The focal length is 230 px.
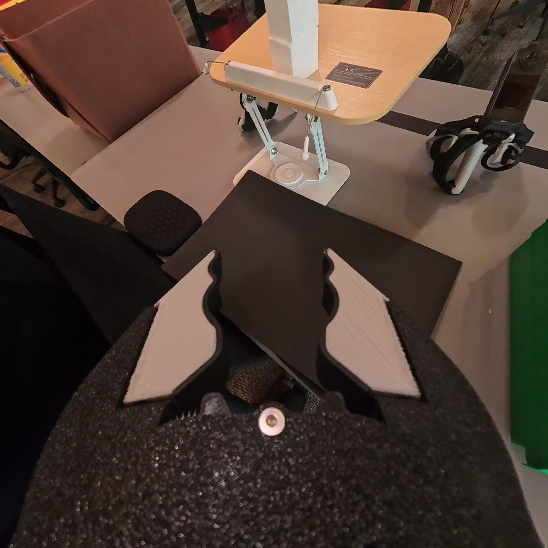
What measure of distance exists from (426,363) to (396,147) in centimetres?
56.7

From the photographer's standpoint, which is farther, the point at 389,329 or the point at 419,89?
the point at 419,89

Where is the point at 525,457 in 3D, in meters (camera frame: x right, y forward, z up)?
(0.262, 0.239, -0.191)

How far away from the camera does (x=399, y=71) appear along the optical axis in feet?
1.03

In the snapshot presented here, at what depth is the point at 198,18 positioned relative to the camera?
244.0 centimetres

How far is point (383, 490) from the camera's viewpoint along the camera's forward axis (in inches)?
1.65

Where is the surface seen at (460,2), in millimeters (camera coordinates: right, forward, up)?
(1455, 1790, 2110)

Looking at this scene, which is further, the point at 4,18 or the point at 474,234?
the point at 4,18

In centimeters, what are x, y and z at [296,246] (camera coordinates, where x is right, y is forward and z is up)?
(4.2, 42.1, 5.1)

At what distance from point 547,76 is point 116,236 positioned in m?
2.79

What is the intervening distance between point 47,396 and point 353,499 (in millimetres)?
285

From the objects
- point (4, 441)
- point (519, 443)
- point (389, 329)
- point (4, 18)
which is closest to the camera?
point (389, 329)

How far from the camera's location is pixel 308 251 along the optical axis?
412mm

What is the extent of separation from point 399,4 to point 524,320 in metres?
2.26

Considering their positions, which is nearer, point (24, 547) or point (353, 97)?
point (24, 547)

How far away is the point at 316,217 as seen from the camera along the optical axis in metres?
0.44

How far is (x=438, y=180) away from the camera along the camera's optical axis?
0.42 meters

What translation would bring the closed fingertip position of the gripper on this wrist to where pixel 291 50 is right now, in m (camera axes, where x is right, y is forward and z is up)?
(0.024, 0.155, 0.286)

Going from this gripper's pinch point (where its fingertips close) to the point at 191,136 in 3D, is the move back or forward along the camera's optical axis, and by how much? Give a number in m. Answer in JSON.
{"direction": "forward", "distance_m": 0.489}

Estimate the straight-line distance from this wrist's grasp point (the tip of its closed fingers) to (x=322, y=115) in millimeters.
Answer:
276

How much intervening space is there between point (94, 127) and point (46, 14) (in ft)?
1.15

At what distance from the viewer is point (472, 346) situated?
318mm

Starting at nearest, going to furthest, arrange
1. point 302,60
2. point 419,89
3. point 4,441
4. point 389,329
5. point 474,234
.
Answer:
point 389,329
point 4,441
point 302,60
point 474,234
point 419,89

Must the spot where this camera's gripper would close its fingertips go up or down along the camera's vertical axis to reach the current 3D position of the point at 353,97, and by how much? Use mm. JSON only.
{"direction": "up", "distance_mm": 227}

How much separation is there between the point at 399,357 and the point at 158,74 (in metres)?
0.98

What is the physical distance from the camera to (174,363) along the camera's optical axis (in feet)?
0.22

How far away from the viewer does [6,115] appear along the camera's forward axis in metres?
1.01
